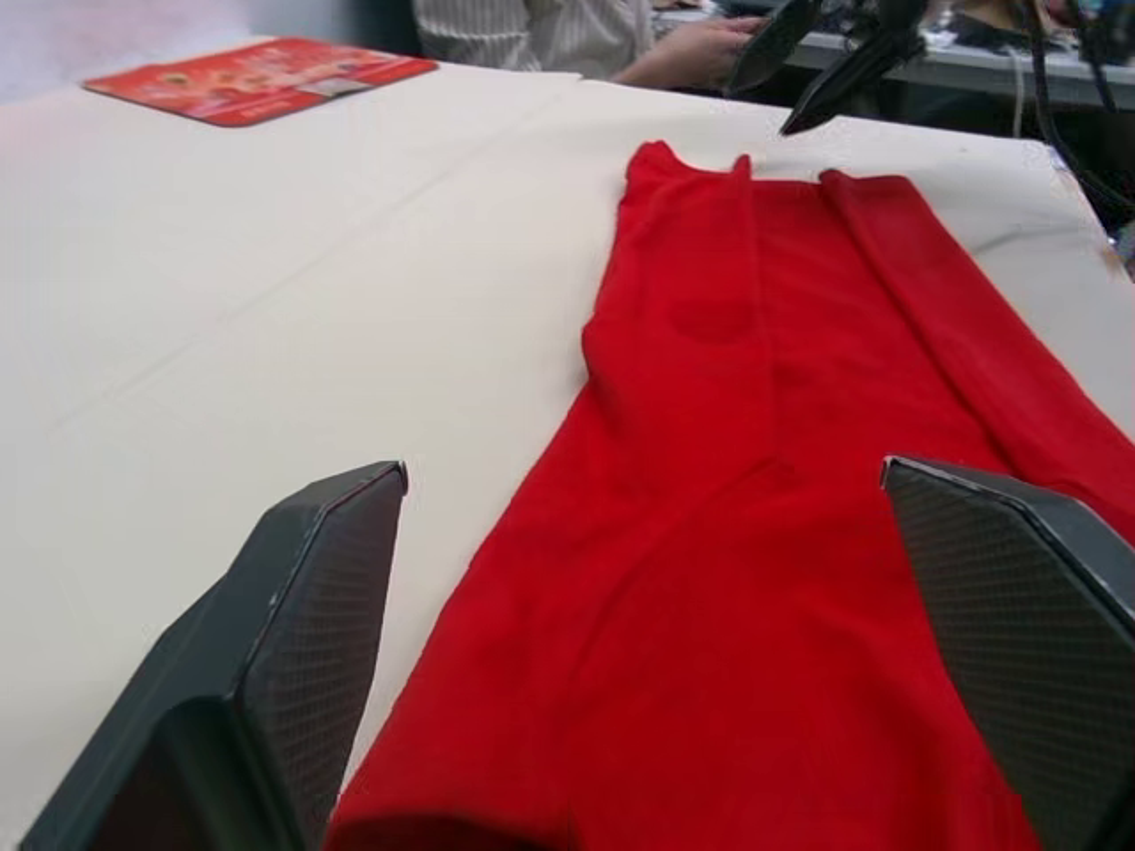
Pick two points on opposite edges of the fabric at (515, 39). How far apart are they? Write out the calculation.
True size ≈ 30.3 cm
Edges: (422, 39), (651, 39)
Size in the image = 651 - 422 = 229 px
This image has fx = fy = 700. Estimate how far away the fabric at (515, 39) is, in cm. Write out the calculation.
Depth = focal length · true size / size in the image = 700 · 30.3 / 229 = 92.6 cm
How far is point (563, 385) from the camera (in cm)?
27.8
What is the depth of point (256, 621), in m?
0.061
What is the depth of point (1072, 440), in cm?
25.2
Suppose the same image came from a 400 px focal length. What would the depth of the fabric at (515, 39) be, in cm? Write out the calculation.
Depth = focal length · true size / size in the image = 400 · 30.3 / 229 = 52.9 cm
